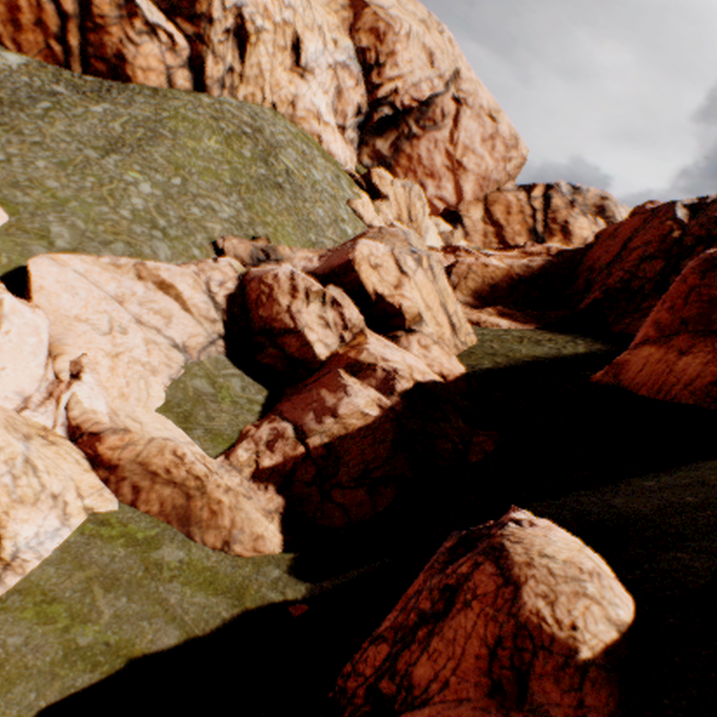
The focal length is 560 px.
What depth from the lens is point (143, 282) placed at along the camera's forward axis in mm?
24945

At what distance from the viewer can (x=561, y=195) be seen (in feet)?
239

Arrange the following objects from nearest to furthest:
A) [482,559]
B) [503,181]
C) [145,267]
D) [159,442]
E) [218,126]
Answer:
[482,559] → [159,442] → [145,267] → [218,126] → [503,181]

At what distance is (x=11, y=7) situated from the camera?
127 feet

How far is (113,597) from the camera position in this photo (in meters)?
13.7

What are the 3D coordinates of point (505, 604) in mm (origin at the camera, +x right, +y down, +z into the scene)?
(2306, 3934, 8625)

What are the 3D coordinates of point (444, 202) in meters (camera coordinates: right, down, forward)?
(10.34, -18.75, 72.37)

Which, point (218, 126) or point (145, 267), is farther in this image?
point (218, 126)

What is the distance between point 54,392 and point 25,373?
3.46 feet

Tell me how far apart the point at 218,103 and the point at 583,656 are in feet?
155

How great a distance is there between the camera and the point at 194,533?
1624 cm

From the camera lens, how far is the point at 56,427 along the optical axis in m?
17.3

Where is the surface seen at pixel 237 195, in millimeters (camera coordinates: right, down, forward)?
(-8134, -10503, 37651)

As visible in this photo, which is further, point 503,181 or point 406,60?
point 503,181

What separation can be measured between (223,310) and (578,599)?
21.6 metres

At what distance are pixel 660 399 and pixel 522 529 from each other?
13.8 metres

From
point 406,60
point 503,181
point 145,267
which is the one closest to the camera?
point 145,267

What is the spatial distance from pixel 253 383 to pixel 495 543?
56.5ft

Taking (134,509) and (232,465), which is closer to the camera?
(134,509)

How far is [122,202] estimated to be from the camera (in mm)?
30132

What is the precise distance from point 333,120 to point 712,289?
154 feet

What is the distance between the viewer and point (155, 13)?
43.1m

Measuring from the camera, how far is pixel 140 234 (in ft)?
93.5
